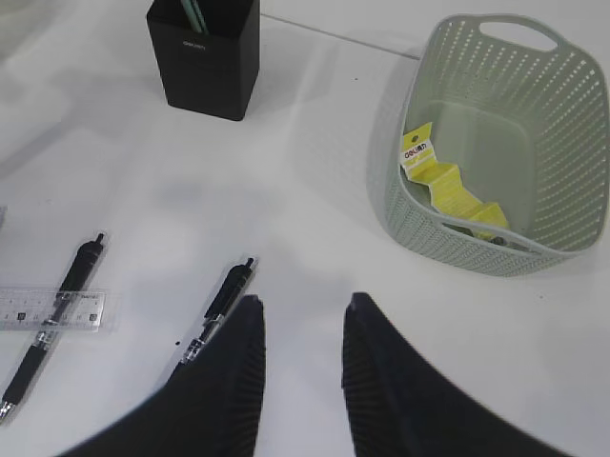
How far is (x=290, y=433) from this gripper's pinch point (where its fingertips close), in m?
0.246

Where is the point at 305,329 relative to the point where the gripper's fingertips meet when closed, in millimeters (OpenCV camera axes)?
(0, 67, 241)

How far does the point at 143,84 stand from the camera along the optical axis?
1.503ft

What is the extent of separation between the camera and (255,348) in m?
0.100

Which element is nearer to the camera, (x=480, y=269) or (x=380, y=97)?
(x=480, y=269)

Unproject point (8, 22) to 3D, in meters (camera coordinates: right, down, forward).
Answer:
(-0.305, -0.192, 0.480)

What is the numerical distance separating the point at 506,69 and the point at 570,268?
0.188 m

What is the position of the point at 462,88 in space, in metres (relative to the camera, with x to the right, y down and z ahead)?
(0.154, -0.121, 0.464)

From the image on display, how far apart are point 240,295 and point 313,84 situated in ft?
0.759

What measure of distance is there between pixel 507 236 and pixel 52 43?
1.501 feet

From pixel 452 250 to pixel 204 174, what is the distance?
8.68 inches

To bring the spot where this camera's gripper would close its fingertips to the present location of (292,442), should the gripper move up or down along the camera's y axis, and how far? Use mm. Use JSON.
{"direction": "down", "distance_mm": 136}

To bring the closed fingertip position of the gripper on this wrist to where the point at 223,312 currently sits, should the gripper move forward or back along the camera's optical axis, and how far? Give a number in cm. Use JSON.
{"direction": "forward", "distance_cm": 23.5}

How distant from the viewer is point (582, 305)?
393 mm

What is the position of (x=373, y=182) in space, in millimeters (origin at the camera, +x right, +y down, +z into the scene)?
(61, -26, 430)

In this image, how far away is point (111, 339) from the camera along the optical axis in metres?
0.348

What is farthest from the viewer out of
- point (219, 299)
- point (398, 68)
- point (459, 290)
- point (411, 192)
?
point (398, 68)

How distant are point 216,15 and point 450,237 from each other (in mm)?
290

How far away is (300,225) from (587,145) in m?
0.246

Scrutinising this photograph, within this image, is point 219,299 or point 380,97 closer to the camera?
point 219,299

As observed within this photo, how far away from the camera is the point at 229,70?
0.386 m

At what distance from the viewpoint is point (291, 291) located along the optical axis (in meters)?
0.375

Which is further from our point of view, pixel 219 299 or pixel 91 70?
pixel 91 70

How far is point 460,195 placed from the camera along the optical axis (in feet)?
1.386

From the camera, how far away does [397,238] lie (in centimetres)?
38.8

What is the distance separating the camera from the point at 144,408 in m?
0.071

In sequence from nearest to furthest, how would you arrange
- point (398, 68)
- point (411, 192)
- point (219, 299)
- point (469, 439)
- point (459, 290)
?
point (469, 439) < point (219, 299) < point (459, 290) < point (411, 192) < point (398, 68)
